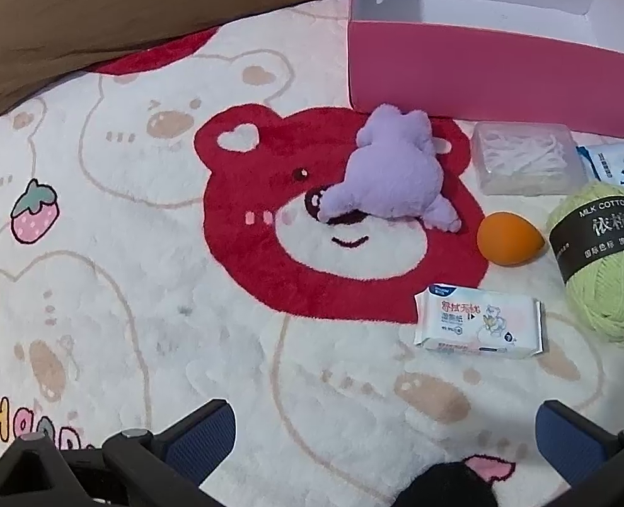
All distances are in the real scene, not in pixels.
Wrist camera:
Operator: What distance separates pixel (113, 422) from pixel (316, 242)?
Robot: Roughly 206 mm.
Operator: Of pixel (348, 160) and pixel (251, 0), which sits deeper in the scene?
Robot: Pixel (251, 0).
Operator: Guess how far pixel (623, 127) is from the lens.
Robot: Roughly 373 mm.
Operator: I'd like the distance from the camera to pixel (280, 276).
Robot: Roughly 352 mm.
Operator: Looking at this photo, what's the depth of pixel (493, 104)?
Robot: Roughly 380 mm.
